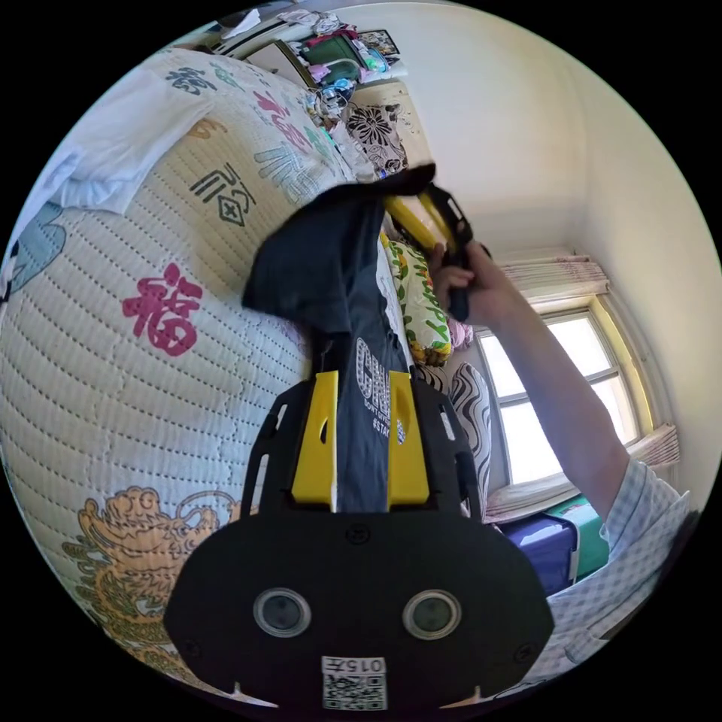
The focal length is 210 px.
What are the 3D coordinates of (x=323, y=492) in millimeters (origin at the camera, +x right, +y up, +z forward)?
(-13, -41, 62)

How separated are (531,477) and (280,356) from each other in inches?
82.77

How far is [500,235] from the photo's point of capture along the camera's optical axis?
2.005 m

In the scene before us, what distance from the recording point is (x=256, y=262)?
16.0 centimetres

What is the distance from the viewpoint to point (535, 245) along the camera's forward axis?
6.562 feet

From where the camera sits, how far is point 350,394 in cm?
31.3

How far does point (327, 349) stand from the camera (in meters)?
0.250

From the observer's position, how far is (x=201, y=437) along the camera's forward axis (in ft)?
0.344

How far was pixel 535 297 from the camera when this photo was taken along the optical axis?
68.53 inches

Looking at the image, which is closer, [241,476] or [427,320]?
[241,476]

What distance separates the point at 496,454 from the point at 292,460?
5.963 ft

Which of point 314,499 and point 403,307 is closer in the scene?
point 314,499

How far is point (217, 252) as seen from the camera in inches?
5.06

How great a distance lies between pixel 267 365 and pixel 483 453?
48.25 inches

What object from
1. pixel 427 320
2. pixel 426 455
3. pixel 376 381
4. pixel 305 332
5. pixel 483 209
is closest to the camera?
pixel 426 455

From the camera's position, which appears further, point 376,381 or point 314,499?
point 376,381

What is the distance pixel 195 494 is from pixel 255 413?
7.7 centimetres

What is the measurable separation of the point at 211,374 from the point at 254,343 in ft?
0.165

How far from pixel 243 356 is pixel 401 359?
692 millimetres

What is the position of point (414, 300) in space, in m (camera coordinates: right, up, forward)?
(0.351, 0.478, 1.406)

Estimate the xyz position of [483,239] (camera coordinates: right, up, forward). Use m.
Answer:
(1.511, 1.623, 2.104)

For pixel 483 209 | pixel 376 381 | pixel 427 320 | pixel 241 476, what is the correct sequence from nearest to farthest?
pixel 241 476, pixel 376 381, pixel 427 320, pixel 483 209

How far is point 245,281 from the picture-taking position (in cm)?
15.8
